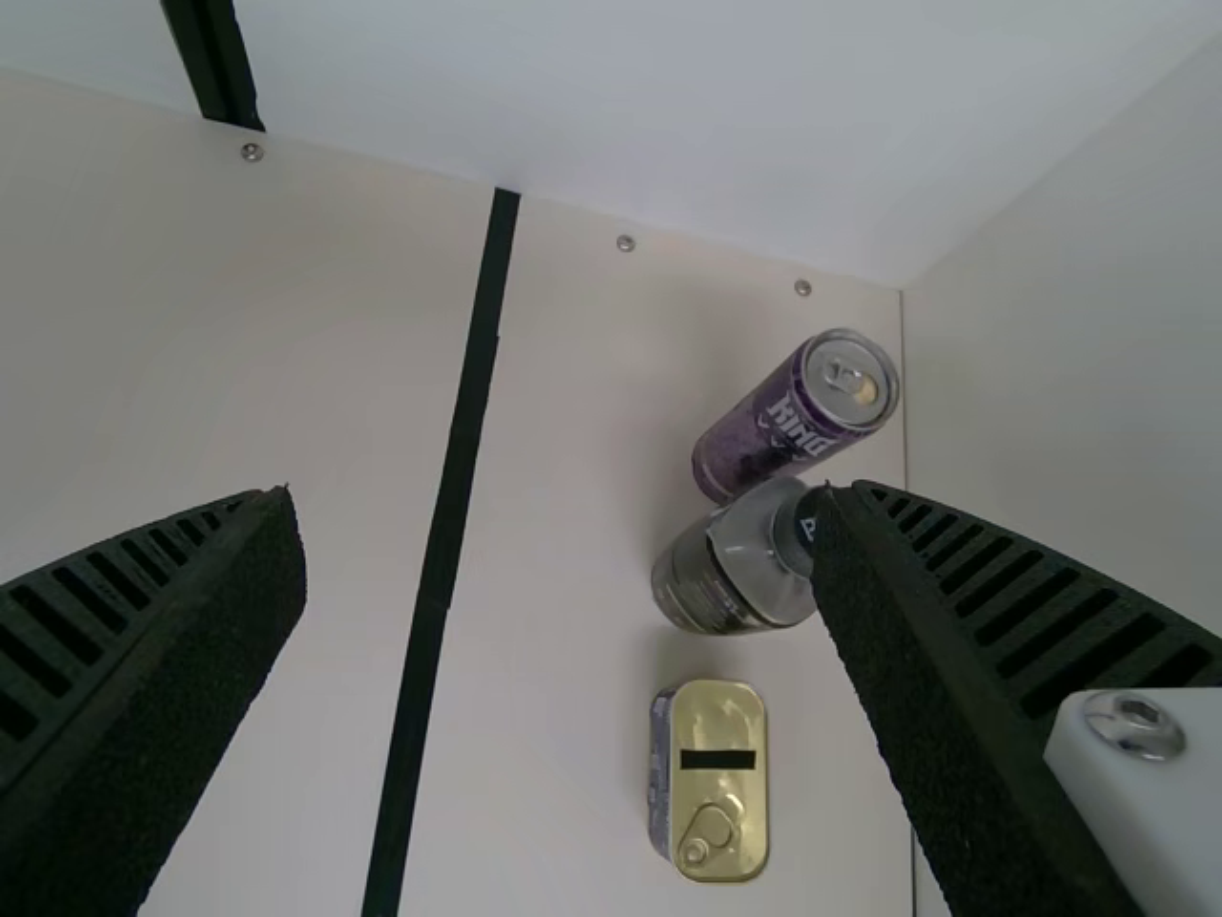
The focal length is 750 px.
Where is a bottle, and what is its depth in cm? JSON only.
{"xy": [709, 577], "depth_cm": 37.5}
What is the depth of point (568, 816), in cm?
41.5
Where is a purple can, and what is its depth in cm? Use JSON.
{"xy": [776, 430], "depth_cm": 39.1}
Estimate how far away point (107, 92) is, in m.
0.48
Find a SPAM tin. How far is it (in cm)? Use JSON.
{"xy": [716, 776], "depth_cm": 39.8}
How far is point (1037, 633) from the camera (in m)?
0.07
